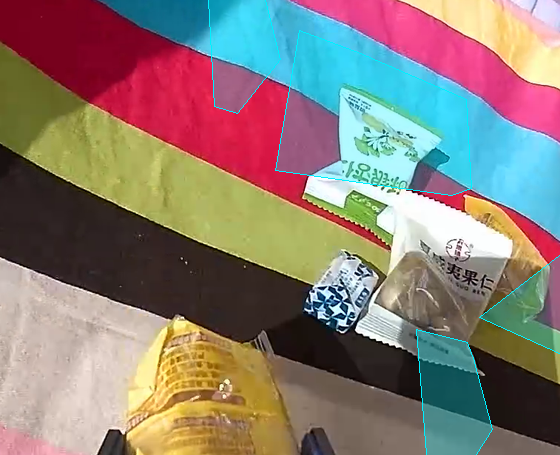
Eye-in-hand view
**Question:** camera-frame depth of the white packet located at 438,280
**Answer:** 19.3 centimetres.

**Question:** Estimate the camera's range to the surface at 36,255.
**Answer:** 15.6 centimetres.

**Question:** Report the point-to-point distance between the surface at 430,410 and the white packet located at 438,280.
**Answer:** 5.7 centimetres.

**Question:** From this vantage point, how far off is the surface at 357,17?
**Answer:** 26.9 centimetres.

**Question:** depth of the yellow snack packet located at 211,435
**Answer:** 8.5 centimetres.

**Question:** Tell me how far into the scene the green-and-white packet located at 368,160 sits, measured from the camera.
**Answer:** 22.2 centimetres.

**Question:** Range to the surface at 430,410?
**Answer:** 16.6 centimetres.

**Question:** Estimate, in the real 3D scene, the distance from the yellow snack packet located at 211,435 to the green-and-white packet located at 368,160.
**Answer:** 16.7 centimetres.

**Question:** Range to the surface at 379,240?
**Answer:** 23.3 centimetres.

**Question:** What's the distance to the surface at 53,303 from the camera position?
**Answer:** 14.5 centimetres.

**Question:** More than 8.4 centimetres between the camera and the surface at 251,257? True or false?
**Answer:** True.

